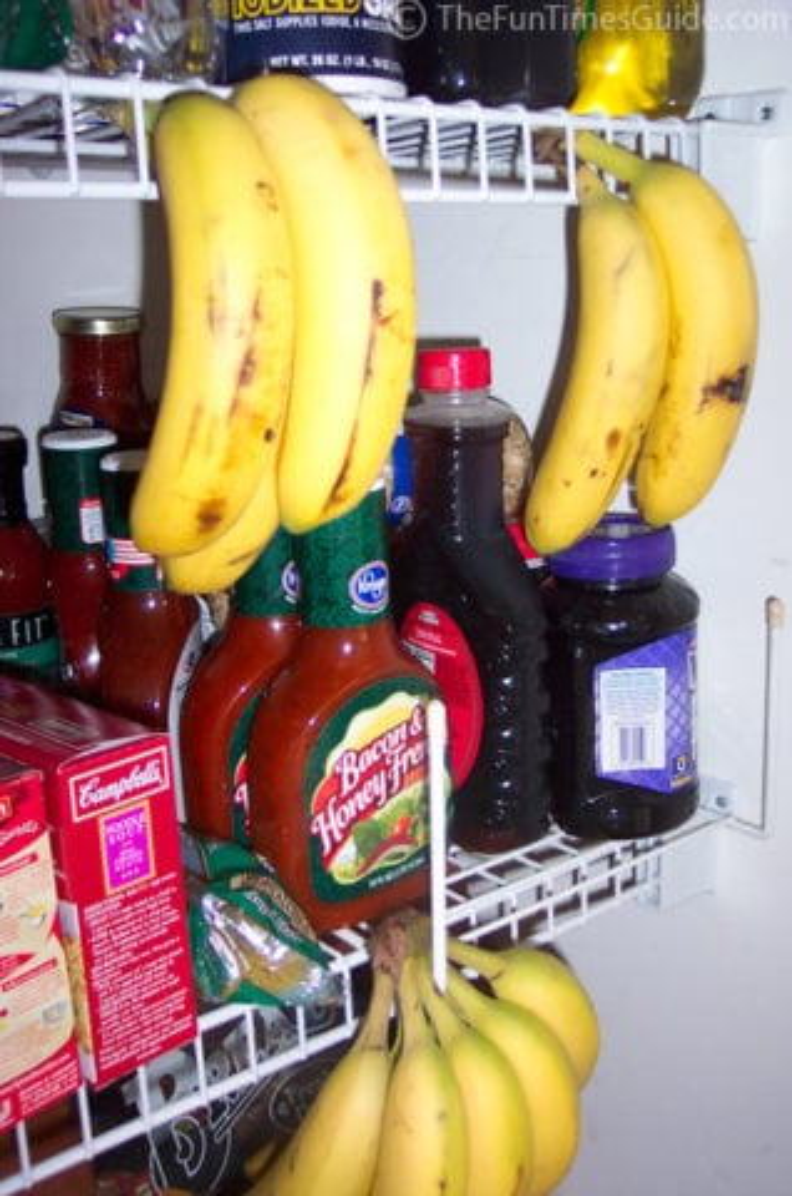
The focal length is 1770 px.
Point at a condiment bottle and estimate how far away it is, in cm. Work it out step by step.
Pixel: (474, 606)
Opposite edges: (439, 352), (504, 845)
Size in pixels = √((504 - 439)² + (845 - 352)²) = 497 px
Real size ≈ 23.5 cm
Distance from the camera = focal length × real size / size in pixels = 1770 × 23.5 / 497 = 83.7 cm
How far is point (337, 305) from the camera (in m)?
0.662
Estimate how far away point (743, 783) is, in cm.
90.4
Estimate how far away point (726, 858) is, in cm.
92.0
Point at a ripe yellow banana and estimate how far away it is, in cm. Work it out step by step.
Pixel: (217, 327)
Opposite edges: (202, 546), (227, 103)
Size in pixels = √((227 - 202)² + (546 - 103)²) = 444 px
Real size ≈ 16.1 cm
Distance from the camera = focal length × real size / size in pixels = 1770 × 16.1 / 444 = 64.2 cm
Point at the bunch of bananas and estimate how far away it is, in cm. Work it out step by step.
Pixel: (272, 325)
Opposite edges: (227, 584), (297, 75)
Size in pixels = √((297 - 227)² + (584 - 75)²) = 514 px
Real size ≈ 19.1 cm
Distance from the camera = focal length × real size / size in pixels = 1770 × 19.1 / 514 = 65.8 cm
